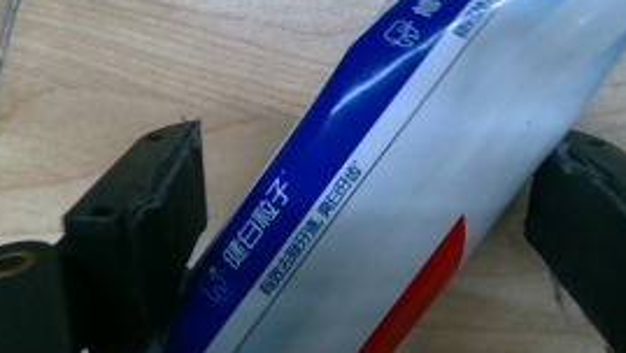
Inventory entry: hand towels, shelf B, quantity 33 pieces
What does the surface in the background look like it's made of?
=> It looks like light-coloured wood or a wood-effect laminate.
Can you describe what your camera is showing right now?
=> A white, blue and red toothpaste tube with Chinese writing lies between two black gripper fingers, above a light wood-grain surface.
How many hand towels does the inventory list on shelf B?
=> 33 pieces
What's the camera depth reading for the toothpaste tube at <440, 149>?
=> Approx. 8.0 cm.
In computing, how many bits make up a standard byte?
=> Eight bits
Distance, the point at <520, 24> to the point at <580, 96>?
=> Approx. 1.5 cm.
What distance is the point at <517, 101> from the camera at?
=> Approx. 7.9 cm.
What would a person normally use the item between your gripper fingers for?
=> Brushing teeth
